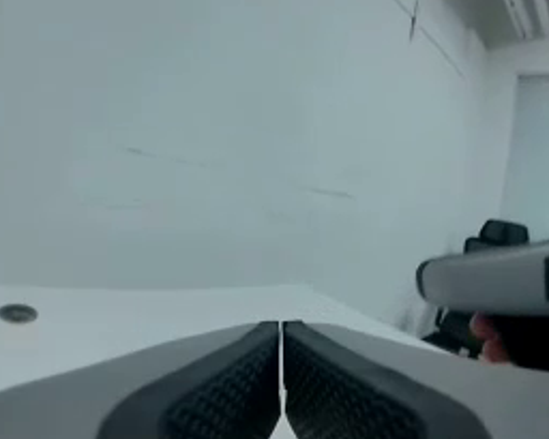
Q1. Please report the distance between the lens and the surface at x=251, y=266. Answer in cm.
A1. 115.1 centimetres

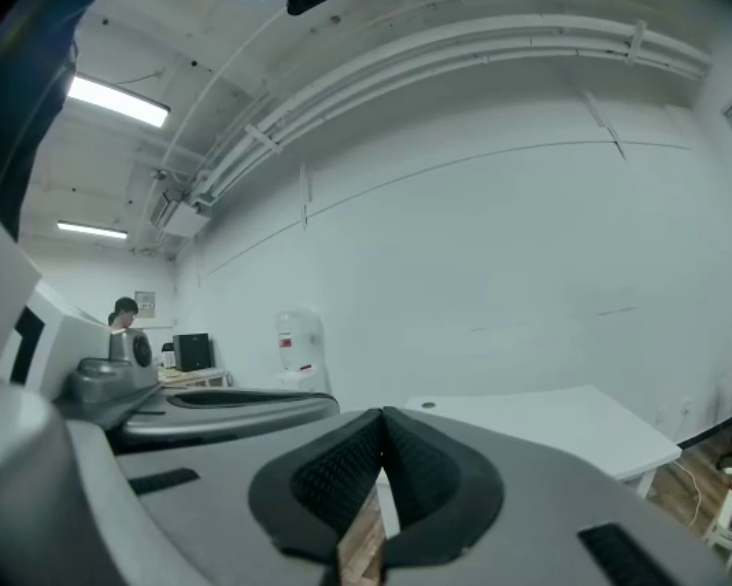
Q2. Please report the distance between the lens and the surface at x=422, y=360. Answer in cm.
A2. 118.3 centimetres

